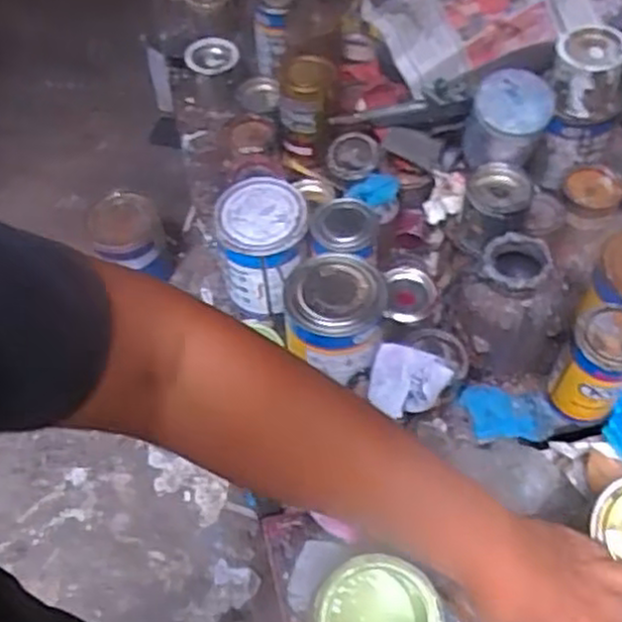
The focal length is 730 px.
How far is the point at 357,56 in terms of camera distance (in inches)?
40.10

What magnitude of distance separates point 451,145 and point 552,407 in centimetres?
35.3

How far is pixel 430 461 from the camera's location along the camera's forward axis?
0.444 m

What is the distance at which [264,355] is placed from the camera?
39.7cm

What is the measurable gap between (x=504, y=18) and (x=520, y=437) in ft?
1.634

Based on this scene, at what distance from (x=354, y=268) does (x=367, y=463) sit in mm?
357

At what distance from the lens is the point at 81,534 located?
4.709 feet

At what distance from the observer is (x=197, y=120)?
1080 mm

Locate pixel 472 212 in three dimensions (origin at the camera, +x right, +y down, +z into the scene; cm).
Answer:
(17.4, -10.6, 79.4)

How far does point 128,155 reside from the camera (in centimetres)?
196.3

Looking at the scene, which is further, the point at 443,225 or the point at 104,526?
the point at 104,526

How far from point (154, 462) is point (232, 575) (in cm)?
29.3

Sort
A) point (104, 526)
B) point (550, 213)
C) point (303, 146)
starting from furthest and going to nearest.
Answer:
point (104, 526), point (303, 146), point (550, 213)

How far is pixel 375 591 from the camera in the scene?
0.711m

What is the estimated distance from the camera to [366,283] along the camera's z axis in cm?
75.6

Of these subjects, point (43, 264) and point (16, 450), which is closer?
point (43, 264)

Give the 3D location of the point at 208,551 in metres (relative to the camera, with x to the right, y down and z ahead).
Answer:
(-0.203, 0.476, 1.446)

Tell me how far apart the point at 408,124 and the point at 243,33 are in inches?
15.32

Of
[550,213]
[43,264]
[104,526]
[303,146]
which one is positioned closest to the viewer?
[43,264]

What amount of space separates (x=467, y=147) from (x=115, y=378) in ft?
1.960

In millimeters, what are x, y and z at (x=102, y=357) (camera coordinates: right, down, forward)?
(-92, 20, 322)

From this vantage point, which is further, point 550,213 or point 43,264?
point 550,213

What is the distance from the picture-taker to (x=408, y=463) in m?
0.434
